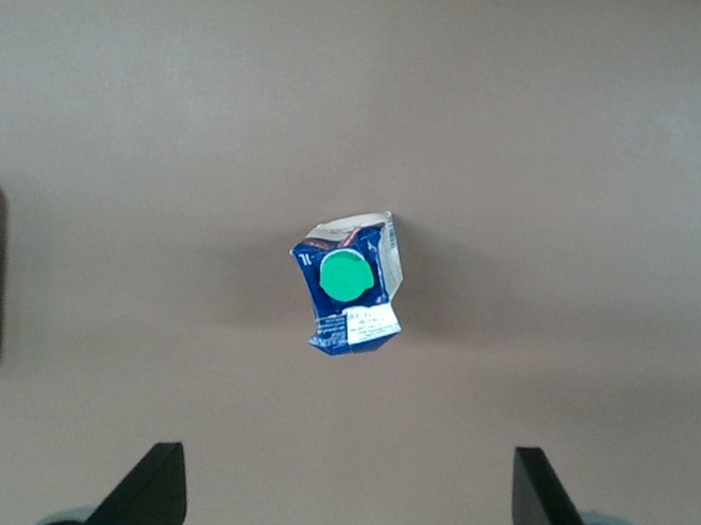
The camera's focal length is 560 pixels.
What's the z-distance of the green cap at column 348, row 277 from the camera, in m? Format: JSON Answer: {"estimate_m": 0.366}
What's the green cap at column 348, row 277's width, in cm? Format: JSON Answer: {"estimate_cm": 3.4}
